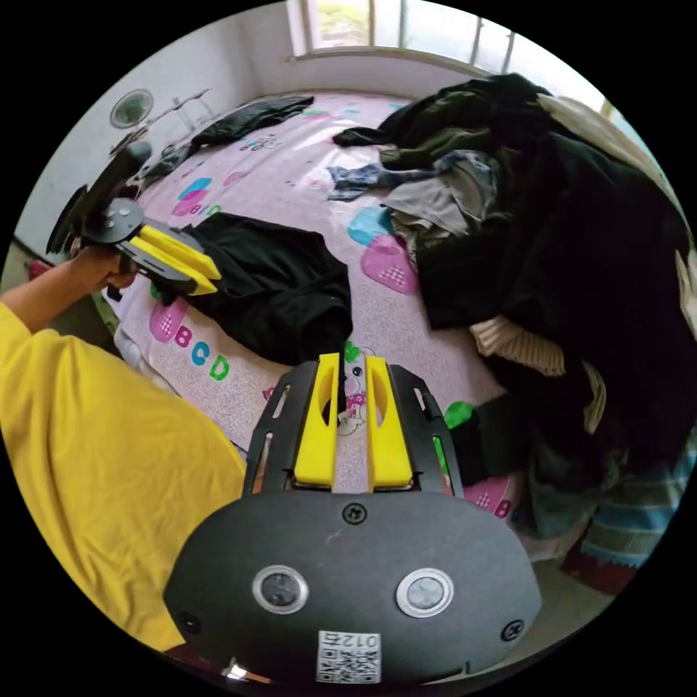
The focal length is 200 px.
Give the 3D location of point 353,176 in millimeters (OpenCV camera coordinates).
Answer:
(8, -542, 476)

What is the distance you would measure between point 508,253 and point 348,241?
36.0 centimetres

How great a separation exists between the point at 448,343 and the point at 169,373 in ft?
2.100

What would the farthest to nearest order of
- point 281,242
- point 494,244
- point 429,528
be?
point 281,242
point 494,244
point 429,528

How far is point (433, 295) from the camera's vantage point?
0.392 metres

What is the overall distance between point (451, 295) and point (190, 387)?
0.591 metres

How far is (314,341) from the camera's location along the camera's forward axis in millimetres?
374

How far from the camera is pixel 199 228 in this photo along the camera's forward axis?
1.448 feet

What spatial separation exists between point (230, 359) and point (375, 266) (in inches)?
14.85

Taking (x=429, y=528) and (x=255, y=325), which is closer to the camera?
(x=429, y=528)

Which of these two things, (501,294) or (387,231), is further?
(387,231)

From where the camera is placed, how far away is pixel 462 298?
37.2 cm

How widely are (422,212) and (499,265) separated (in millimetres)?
211

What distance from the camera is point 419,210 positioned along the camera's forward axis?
39.2cm

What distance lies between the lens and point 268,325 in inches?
14.97

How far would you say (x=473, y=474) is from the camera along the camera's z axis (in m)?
0.334

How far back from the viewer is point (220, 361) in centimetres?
37.9

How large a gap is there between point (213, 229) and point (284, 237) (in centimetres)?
25.1

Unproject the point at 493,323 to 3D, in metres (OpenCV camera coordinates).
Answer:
(0.280, -0.063, 0.341)

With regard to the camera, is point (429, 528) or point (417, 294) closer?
point (429, 528)

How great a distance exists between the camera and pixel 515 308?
29.0 cm

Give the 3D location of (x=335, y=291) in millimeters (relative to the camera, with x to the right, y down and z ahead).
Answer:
(-32, -131, 403)

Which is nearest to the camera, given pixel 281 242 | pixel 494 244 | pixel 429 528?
pixel 429 528
